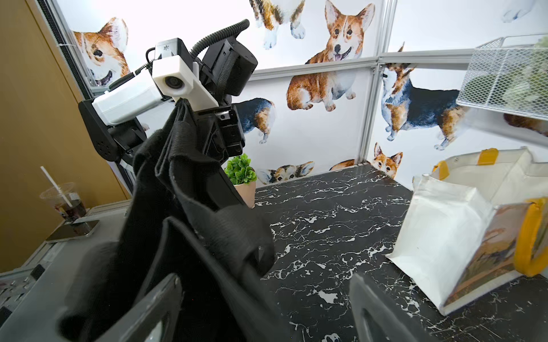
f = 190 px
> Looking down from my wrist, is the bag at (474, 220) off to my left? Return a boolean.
False
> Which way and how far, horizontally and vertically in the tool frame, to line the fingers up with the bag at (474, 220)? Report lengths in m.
Move 0.347 m right and 0.120 m down.
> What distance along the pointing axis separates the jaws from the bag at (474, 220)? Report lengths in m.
0.194 m or so.
